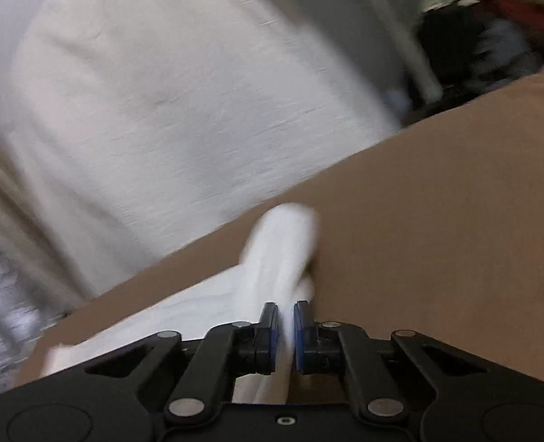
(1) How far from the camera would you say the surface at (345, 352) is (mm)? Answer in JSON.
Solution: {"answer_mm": 82}
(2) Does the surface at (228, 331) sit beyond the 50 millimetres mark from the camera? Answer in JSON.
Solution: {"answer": true}
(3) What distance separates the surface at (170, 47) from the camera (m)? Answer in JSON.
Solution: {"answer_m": 0.498}
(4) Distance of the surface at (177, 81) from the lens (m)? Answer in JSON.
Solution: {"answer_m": 0.521}
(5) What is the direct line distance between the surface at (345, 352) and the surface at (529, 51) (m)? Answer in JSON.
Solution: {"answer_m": 0.577}
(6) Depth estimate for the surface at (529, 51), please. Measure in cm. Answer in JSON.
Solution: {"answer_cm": 37.3}
